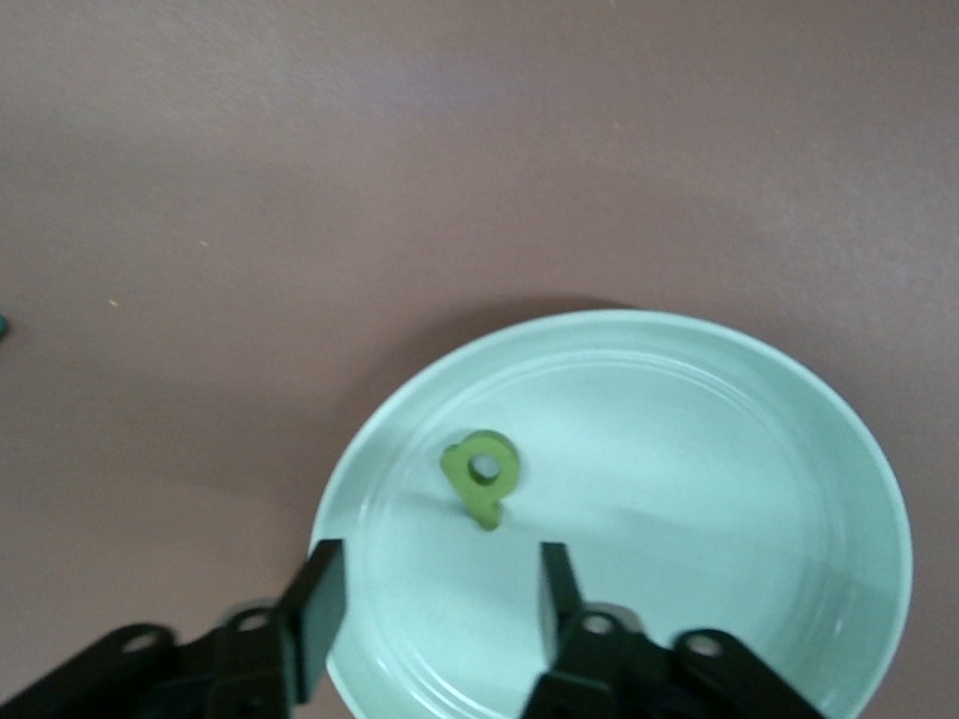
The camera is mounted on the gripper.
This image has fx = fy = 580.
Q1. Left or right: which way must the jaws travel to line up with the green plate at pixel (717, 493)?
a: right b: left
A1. a: right

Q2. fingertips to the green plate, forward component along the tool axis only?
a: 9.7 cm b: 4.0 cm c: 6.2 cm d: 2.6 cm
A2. b: 4.0 cm

